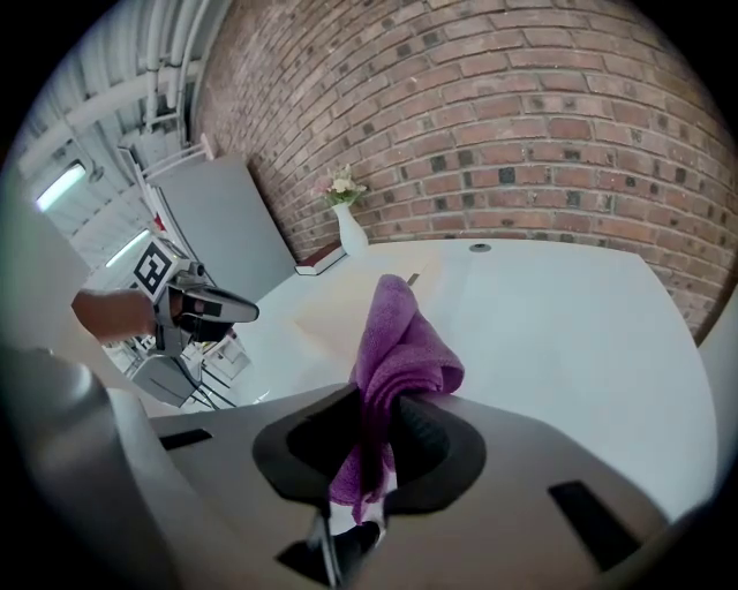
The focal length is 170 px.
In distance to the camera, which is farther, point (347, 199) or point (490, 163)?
point (347, 199)

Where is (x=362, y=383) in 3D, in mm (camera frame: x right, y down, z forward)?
(-5, 53, 100)

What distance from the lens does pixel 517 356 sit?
0.189 metres

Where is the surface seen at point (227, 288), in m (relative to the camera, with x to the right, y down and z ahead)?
(-0.817, -0.044, 0.832)

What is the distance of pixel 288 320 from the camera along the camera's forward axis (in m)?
0.466

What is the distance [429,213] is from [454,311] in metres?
0.388

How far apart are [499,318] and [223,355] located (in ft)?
8.243

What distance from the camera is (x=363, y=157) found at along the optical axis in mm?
519

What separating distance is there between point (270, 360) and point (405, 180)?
644 mm

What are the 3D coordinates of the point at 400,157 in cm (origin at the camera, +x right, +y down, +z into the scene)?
(9.3, -43.8, 46.0)

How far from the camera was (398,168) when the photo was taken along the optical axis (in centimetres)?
48.8

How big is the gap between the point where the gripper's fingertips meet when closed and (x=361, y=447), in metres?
0.052

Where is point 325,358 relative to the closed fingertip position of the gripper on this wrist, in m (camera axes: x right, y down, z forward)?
(-0.077, 0.063, 0.202)

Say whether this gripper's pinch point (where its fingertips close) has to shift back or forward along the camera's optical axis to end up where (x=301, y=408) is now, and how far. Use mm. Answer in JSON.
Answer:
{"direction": "back", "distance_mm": 38}

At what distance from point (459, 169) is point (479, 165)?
5.6 centimetres

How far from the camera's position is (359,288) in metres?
0.475

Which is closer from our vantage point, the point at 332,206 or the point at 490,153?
the point at 490,153

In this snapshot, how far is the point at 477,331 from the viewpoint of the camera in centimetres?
24.5

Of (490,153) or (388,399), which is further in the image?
(490,153)

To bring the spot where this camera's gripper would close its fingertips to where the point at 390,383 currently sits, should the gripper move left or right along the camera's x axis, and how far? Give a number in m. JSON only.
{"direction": "right", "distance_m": 0.018}

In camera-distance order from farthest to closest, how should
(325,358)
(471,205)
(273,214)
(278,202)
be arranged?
(273,214) > (278,202) > (471,205) > (325,358)

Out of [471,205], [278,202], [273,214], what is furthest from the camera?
[273,214]

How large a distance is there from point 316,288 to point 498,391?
54.5 centimetres

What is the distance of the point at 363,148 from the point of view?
0.495 meters

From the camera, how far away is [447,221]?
51.5 cm

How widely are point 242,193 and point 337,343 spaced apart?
1.102m

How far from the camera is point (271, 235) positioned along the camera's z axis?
999 mm
